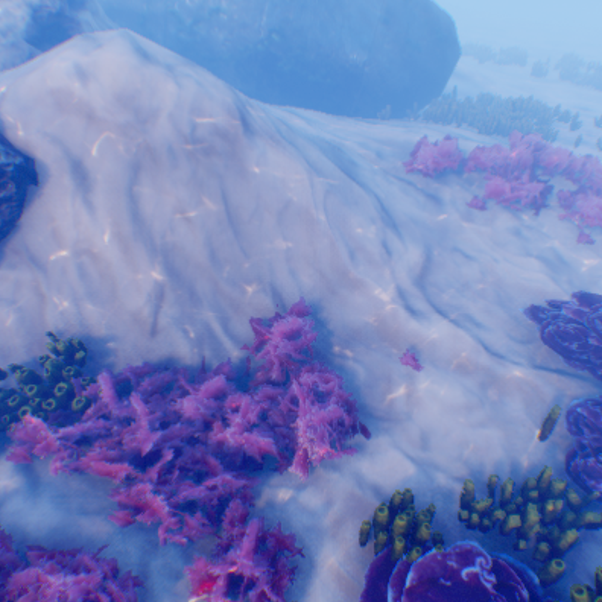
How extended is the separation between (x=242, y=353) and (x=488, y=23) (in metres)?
49.6

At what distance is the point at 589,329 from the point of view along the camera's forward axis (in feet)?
25.4

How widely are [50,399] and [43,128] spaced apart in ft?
13.2

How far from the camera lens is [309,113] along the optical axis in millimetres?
15267

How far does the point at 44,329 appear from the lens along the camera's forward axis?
7.49m

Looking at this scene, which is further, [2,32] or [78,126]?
[2,32]

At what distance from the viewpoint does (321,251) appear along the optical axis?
28.6ft

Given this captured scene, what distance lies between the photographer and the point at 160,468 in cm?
635

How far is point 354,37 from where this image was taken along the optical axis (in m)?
16.0

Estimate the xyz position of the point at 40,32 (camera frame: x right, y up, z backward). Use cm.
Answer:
(-592, 609, -1153)

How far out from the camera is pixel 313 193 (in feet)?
29.1

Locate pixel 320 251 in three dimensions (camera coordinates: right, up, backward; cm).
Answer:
(35, 87, -871)

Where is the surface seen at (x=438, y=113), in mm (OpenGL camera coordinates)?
(5000, 6761, -17625)

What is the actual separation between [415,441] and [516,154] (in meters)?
8.56

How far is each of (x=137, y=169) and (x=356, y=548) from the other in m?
6.19

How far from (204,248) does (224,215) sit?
0.64 meters

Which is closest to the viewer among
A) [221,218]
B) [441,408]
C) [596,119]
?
[441,408]

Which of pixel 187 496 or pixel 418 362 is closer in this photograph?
pixel 187 496

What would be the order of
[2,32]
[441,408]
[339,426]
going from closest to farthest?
[339,426] → [441,408] → [2,32]

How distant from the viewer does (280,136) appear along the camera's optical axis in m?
9.12

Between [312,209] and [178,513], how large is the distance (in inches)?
212

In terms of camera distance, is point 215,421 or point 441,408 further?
point 441,408

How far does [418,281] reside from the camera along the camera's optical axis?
9449 mm
